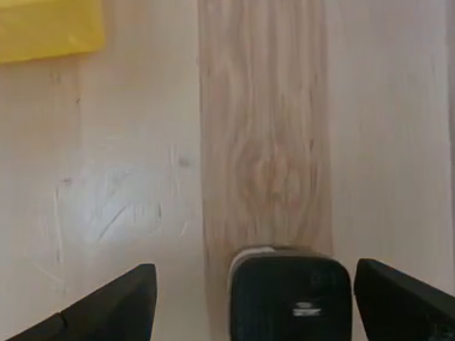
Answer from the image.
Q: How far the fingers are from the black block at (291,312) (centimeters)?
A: 1.3 cm from the fingertips.
